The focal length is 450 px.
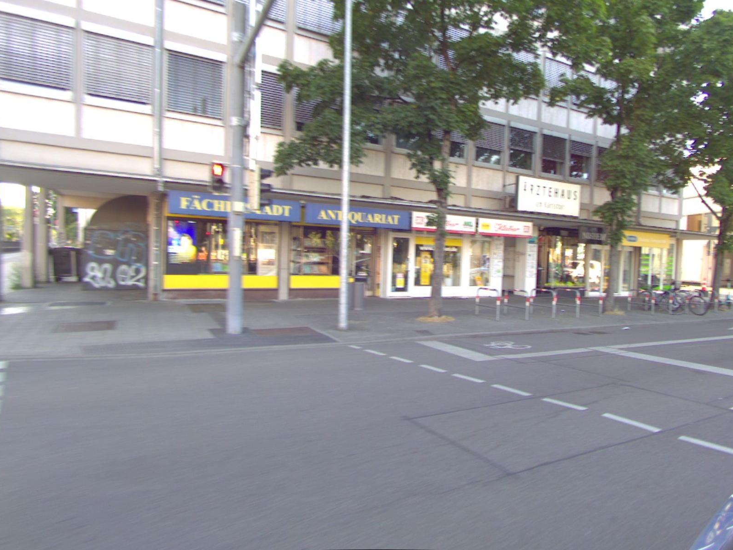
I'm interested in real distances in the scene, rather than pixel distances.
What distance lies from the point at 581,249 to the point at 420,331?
14787 millimetres

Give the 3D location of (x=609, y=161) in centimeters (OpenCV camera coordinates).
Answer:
(747, -335, 1372)

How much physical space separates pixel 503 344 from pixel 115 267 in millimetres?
12612

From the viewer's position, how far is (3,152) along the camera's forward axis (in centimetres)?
1110

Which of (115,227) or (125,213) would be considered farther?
(125,213)

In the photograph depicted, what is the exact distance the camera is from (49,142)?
37.6 ft

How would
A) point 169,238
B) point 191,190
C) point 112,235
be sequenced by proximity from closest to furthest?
point 191,190 < point 169,238 < point 112,235

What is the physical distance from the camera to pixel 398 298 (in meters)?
15.6

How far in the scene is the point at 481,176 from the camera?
1751 cm

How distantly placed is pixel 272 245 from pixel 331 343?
633 cm

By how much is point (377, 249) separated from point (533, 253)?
721 centimetres

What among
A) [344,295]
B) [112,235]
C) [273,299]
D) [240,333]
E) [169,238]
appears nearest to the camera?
[240,333]

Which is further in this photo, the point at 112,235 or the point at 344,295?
the point at 112,235

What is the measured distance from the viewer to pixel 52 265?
17.6 metres

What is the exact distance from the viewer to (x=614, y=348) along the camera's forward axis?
28.5ft

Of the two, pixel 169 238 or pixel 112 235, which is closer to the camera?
pixel 169 238

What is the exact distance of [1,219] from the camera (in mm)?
11560

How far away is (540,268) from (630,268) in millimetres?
5356

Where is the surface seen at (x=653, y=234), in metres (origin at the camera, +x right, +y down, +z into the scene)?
(12.82, -1.74, 19.92)

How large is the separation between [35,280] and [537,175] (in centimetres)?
1903

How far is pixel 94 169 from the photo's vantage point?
1191 cm

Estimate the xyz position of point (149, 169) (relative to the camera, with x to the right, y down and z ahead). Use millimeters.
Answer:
(-5866, -2756, 12489)

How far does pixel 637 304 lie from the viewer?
57.4 feet
